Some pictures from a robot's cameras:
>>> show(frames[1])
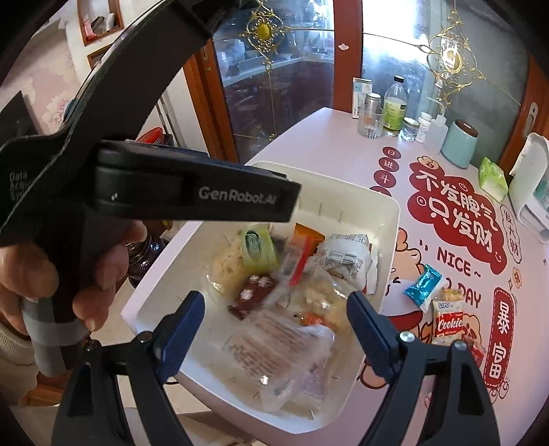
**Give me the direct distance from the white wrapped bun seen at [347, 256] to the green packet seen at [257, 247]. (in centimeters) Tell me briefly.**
Around 11.4 cm, point to point.

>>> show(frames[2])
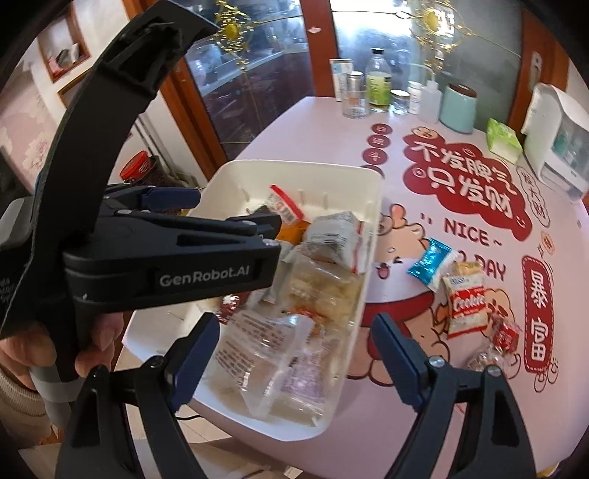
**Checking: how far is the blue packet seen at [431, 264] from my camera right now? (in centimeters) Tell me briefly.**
It's 25.0 cm away.

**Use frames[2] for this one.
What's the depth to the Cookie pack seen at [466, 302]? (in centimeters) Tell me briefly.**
Roughly 21.3 cm.

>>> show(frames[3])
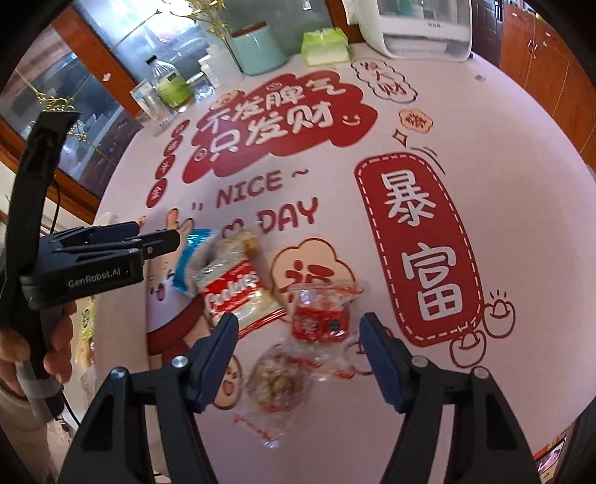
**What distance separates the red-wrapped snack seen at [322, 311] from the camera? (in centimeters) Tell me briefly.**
16.0 cm.

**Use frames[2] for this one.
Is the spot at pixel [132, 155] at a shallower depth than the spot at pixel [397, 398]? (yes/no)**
no

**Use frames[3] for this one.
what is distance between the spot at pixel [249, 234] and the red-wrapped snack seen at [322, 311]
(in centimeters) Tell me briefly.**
Close to 10.6 cm.

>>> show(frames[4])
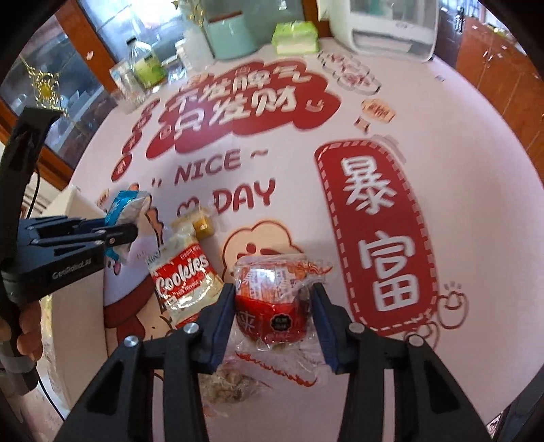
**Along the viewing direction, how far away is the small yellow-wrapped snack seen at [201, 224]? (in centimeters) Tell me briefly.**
The depth is 18.4 cm.

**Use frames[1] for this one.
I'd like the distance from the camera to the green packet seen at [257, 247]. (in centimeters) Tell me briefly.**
Approximately 27.3 cm.

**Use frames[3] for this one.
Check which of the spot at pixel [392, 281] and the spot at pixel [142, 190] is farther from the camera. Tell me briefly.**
The spot at pixel [142, 190] is farther.

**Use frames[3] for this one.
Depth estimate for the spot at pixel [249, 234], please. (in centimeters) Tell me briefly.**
Estimated at 21.7 cm.

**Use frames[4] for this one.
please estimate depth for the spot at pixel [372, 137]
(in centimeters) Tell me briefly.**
Estimated at 20.7 cm.

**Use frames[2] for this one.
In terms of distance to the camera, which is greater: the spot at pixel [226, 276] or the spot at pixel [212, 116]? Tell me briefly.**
The spot at pixel [212, 116] lies farther out.

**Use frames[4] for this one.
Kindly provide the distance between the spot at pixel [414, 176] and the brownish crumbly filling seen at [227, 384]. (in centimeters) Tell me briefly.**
It comes to 26.3 cm.

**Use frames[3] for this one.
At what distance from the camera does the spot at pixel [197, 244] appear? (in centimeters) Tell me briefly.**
I'd estimate 22.7 cm.

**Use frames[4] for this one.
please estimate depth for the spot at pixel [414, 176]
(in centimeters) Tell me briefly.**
Approximately 18.0 cm.

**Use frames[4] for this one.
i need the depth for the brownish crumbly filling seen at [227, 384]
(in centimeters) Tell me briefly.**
About 12.4 cm.

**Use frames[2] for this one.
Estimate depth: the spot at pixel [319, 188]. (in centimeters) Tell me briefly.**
The spot at pixel [319, 188] sits about 31.7 cm away.

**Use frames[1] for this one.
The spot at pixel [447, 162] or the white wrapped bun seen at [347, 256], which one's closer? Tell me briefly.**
The nearer one is the white wrapped bun seen at [347, 256].

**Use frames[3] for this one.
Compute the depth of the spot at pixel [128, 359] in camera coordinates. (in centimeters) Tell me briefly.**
It's about 18.5 cm away.

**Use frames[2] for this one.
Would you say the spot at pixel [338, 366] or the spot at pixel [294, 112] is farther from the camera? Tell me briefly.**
Looks like the spot at pixel [294, 112].

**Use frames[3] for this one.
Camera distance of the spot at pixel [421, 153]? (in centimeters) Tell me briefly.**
Looks like 21.8 cm.

